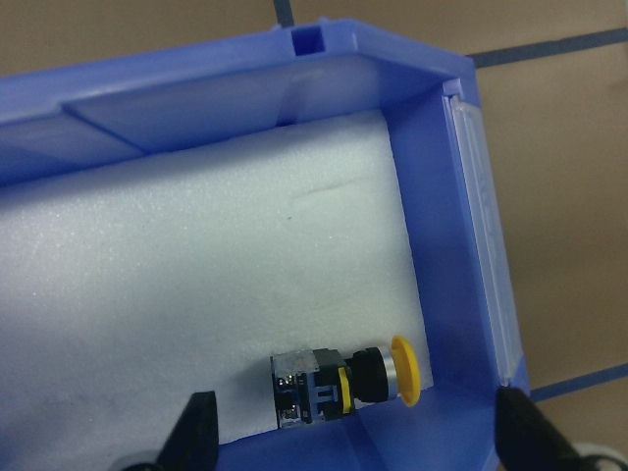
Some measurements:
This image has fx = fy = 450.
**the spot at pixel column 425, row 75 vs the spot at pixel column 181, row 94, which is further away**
The spot at pixel column 425, row 75

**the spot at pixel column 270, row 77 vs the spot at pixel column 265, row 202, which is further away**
The spot at pixel column 265, row 202

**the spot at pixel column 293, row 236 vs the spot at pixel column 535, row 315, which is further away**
The spot at pixel column 535, row 315

